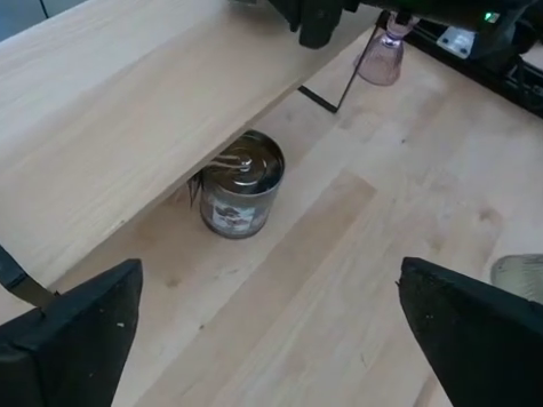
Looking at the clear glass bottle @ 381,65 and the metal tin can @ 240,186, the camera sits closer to the metal tin can.
